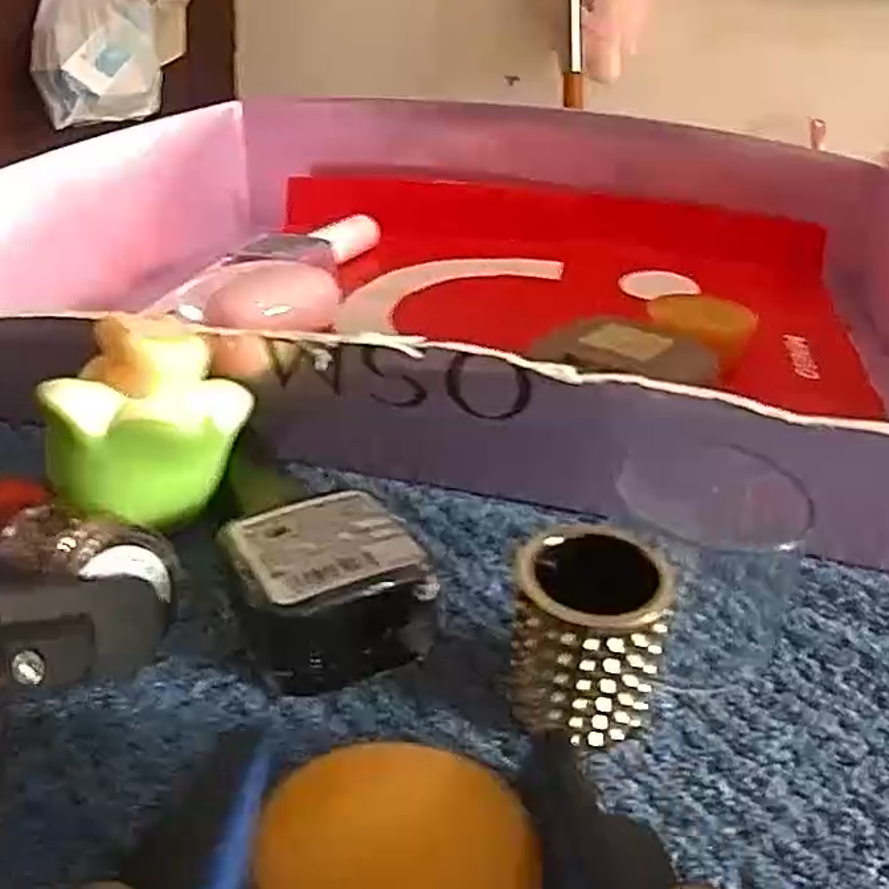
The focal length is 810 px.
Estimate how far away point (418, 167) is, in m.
0.355
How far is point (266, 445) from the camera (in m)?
0.192
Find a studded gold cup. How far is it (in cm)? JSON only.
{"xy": [603, 683], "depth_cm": 12.4}
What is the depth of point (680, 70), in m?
1.119
